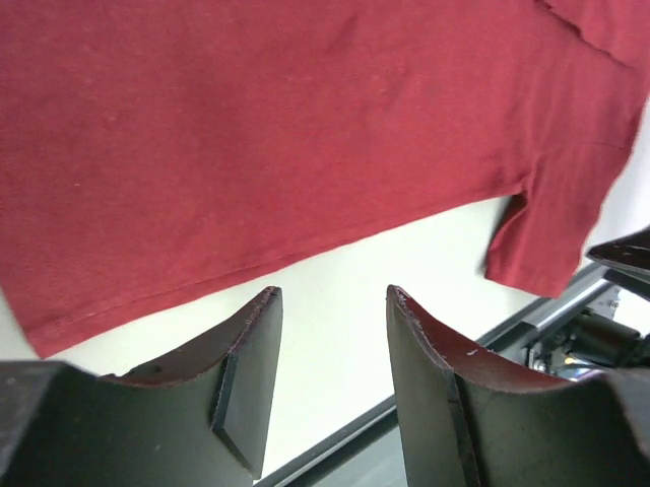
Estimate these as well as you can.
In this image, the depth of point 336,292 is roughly 28.6 cm.
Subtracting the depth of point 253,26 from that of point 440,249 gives 13.2 cm.
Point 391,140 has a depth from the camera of 27.1 cm.
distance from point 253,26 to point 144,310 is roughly 16.1 cm
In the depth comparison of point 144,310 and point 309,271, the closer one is point 144,310.
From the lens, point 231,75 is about 20.3 cm away.
